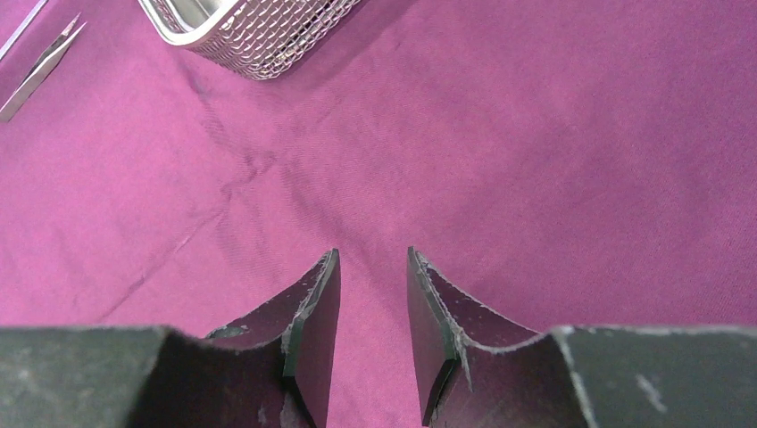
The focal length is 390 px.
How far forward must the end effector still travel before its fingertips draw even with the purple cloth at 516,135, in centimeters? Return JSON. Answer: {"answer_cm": 7.1}
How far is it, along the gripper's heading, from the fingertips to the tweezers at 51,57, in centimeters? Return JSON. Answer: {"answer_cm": 25.4}
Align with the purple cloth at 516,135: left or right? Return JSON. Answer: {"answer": "right"}
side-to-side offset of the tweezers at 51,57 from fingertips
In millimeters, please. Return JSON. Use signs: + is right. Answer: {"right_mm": -299}
